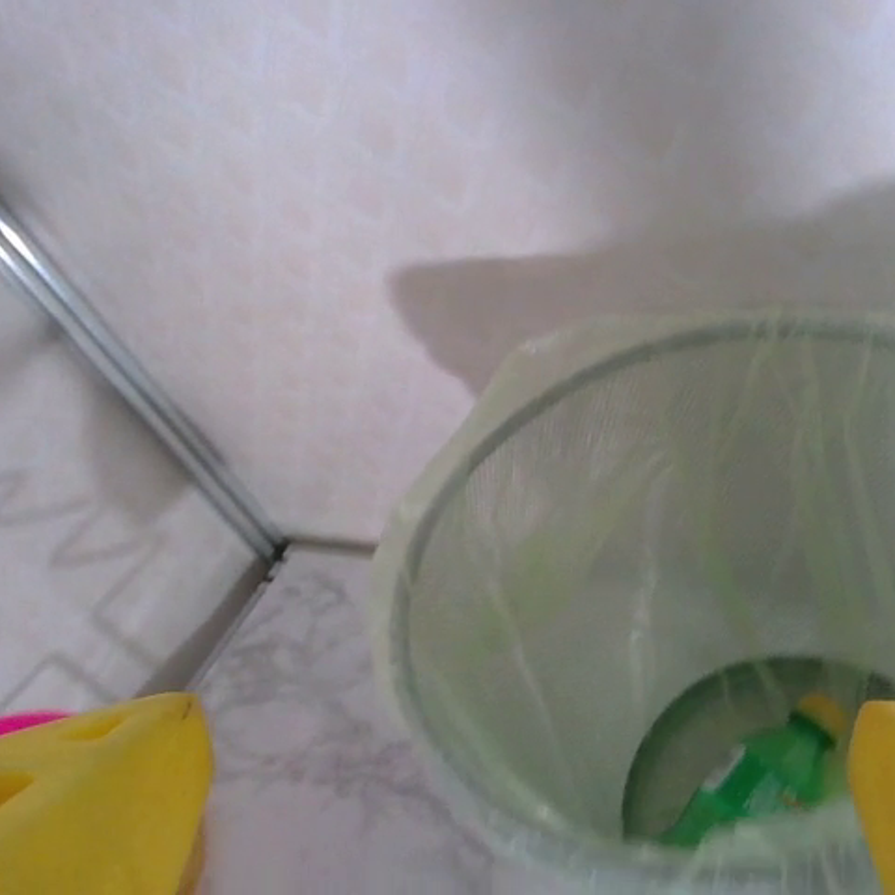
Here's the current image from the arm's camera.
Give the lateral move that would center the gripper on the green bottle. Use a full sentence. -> Centering the tool tip on the green bottle calls for a sideways translation of 141 mm right.
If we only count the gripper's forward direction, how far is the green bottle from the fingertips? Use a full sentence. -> Only counting the approach direction, the green bottle is forward of the fingertip plane by 236 mm.
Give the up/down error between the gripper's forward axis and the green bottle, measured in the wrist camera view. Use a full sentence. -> The up/down move of the end effector in its own frame that lines it up with the green bottle is 270 mm down.
